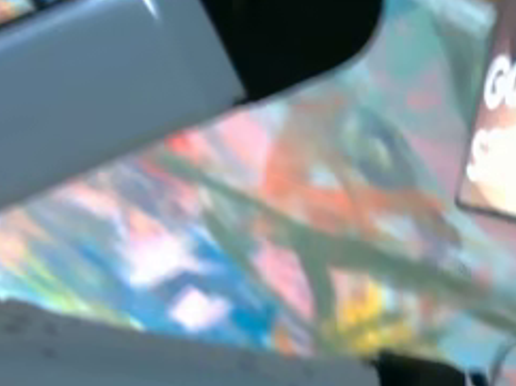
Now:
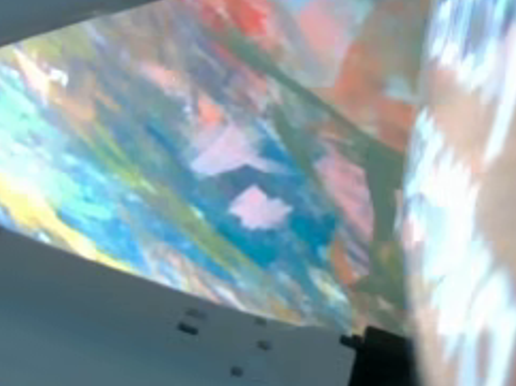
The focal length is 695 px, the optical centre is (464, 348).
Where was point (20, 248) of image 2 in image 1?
[97, 332]
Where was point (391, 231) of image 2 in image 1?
[330, 308]
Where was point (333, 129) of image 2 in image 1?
[265, 222]
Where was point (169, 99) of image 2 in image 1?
[102, 221]
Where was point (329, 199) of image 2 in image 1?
[267, 288]
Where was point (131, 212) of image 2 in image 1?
hidden
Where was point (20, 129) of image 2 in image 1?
out of view
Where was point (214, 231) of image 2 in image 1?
hidden
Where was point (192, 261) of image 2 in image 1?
hidden
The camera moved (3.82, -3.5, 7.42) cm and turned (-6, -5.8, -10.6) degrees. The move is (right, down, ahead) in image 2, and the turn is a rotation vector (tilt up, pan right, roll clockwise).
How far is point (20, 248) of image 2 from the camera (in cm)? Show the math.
In image 1: (97, 332)
Lens distortion: too large to triangulate
Depth ≈ 26.3 cm
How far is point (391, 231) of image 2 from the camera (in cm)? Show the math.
In image 1: (330, 308)
Lens distortion: small
With the camera's turn undone = (330, 308) rotated by (6, 5.8, 10.6) degrees = (417, 218)
Disparity in x = 417 - 391 = 26 px
Pixels from centre = 417 - 464 = -47 px
Depth = (focal length * move right - pixels from centre * move ahead) / disparity = (695 * 3.82 - (-47) * 7.42) / 26 = (2654.9 - (-348.74)) / 26 = 3003.64 / 26 = 115.5 cm
